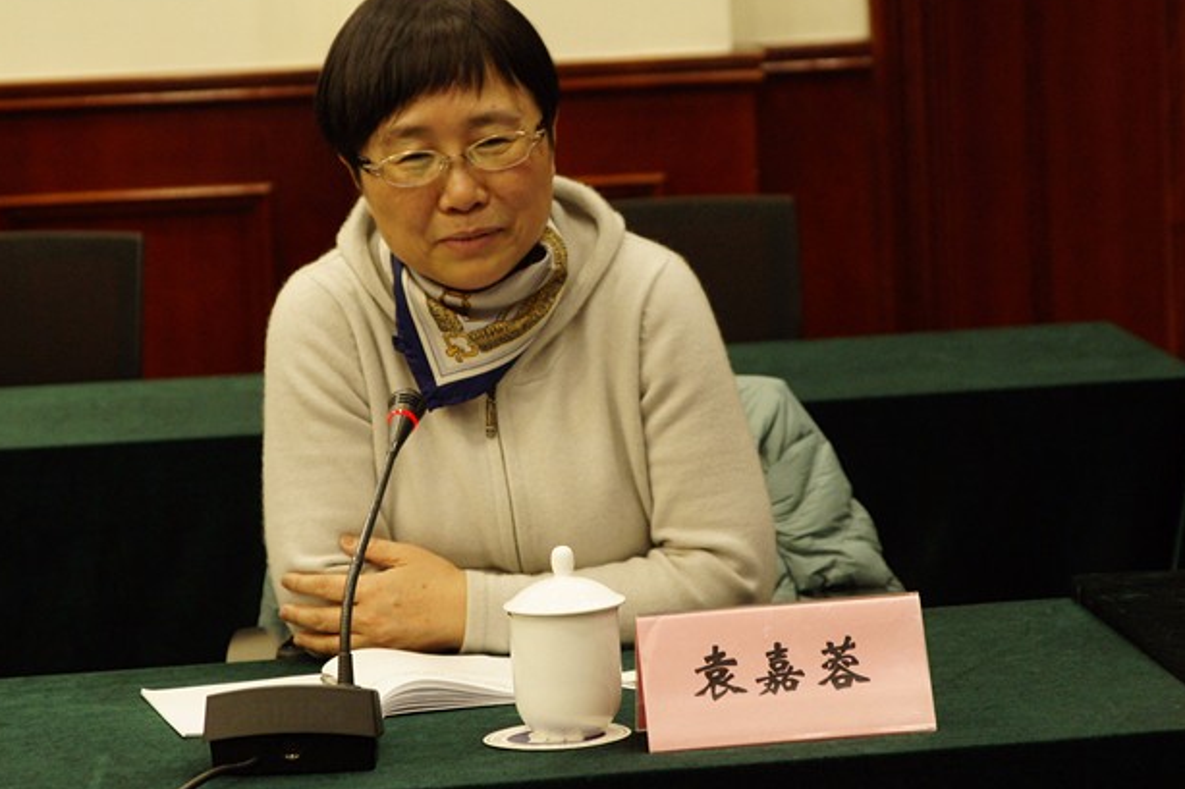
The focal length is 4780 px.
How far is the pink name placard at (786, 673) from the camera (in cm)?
334.2
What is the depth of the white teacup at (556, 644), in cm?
334.7
